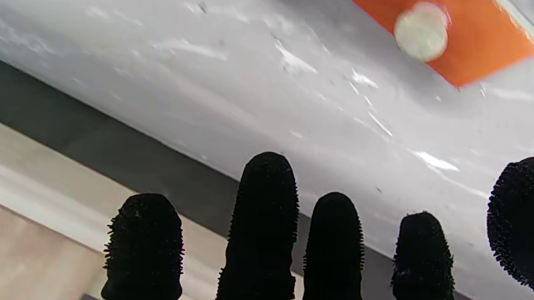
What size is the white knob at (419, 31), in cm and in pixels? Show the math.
True size ≈ 1.4 cm
Opposite edges: (395, 30), (447, 33)
Apparent size = √((447 - 395)² + (33 - 30)²) = 52 px
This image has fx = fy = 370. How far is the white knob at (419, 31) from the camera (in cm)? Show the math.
Distance = focal length · true size / apparent size = 370 · 1.4 / 52 = 10.0 cm
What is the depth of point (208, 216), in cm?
36.3
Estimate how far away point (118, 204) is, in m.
0.34
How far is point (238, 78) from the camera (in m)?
0.18
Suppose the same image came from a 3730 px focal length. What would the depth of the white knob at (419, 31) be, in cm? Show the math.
Distance = focal length · true size / apparent size = 3730 · 1.4 / 52 = 100.4 cm
